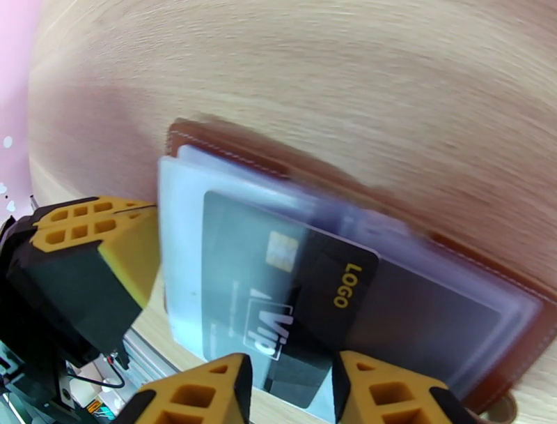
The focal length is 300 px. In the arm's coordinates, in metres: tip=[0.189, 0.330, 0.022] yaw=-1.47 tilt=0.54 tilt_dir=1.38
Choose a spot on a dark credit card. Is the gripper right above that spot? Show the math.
Dark credit card: at (285, 284)
Spot straight below the gripper: (304, 355)
Offset right in the picture ≈ -0.007 m
Offset up in the picture ≈ 0.028 m
Picture right, in the arm's axes = (cos(yaw), sin(yaw)) = (cos(-1.47), sin(-1.47)) = (0.101, -0.995)
Picture up, in the arm's axes = (-sin(yaw), cos(yaw)) = (0.995, 0.101)
Move = offset right * picture right + offset up * picture up = -0.007 * (0.101, -0.995) + 0.028 * (0.995, 0.101) = (0.027, 0.010) m
Goal = tip + move = (0.189, 0.330) + (0.027, 0.010) = (0.216, 0.340) m
Length of the move = sqrt(0.027^2 + 0.010^2) = 0.029 m
Lined up (within 0.02 m)? 0.029 >= 0.02, so no
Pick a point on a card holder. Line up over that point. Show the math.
Card holder: at (221, 139)
Spot straight below the gripper: (304, 355)
Offset right in the picture ≈ -0.038 m
Offset up in the picture ≈ 0.070 m
Picture right, in the arm's axes = (cos(yaw), sin(yaw)) = (cos(-1.47), sin(-1.47)) = (0.101, -0.995)
Picture up, in the arm's axes = (-sin(yaw), cos(yaw)) = (0.995, 0.101)
Move = offset right * picture right + offset up * picture up = -0.038 * (0.101, -0.995) + 0.070 * (0.995, 0.101) = (0.066, 0.045) m
Goal = tip + move = (0.189, 0.330) + (0.066, 0.045) = (0.255, 0.375) m
Length of the move = sqrt(0.066^2 + 0.045^2) = 0.080 m
Lined up before moving (within 0.02 m)? 0.080 >= 0.02, so no
